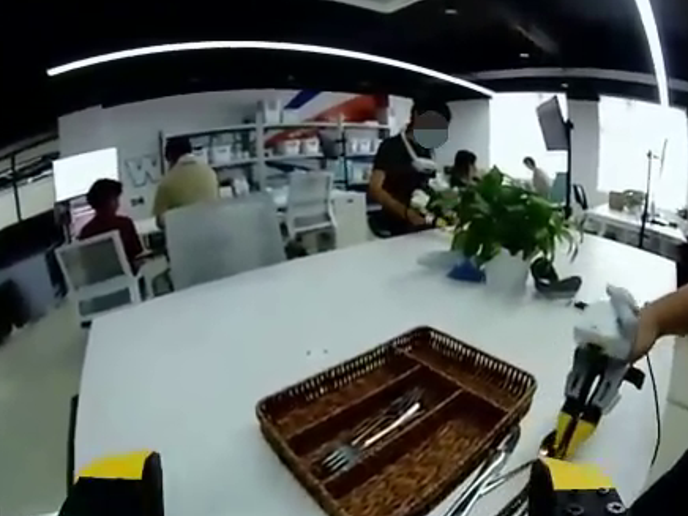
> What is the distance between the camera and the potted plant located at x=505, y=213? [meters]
That's 0.758 meters.
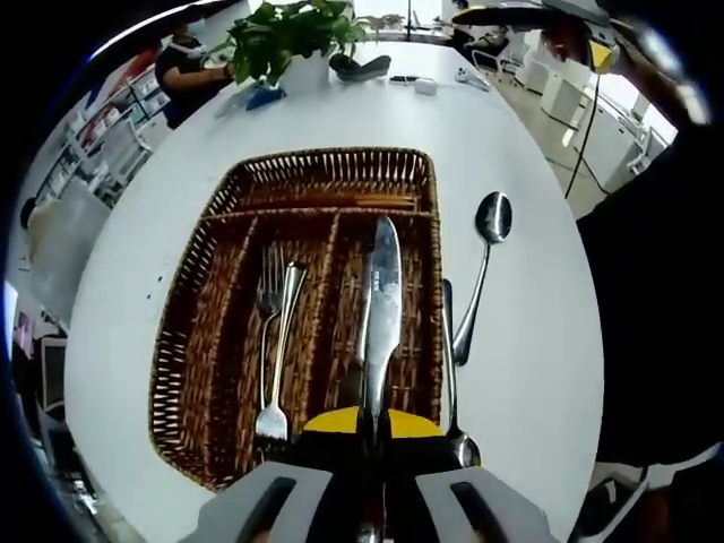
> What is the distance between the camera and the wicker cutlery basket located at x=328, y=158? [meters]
That's 0.242 meters.
